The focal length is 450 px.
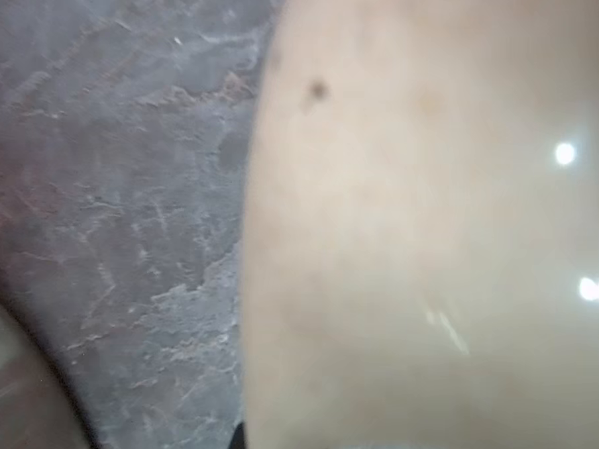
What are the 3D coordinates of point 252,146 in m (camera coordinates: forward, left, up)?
(0.147, 0.016, 0.025)

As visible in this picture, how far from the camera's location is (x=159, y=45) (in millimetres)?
153

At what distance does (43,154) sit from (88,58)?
51mm

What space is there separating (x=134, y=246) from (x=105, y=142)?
4.1 centimetres

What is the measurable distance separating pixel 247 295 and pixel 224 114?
0.059 meters

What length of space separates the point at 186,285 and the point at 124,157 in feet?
0.176

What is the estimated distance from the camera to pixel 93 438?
22.8 cm

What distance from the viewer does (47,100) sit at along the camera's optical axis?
183 mm

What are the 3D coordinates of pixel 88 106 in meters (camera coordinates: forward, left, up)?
(0.174, 0.087, 0.045)

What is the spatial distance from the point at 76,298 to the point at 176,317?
60 mm

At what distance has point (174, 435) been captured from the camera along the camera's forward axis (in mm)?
202

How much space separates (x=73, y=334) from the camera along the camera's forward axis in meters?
0.215

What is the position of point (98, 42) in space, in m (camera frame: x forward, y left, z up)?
(0.164, 0.078, 0.066)

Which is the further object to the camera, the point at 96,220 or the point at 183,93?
the point at 96,220

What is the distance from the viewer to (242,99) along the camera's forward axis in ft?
0.477

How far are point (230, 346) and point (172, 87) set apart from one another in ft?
0.307

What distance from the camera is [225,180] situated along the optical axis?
0.156 metres

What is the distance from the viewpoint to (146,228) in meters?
0.177

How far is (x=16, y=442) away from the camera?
198 mm
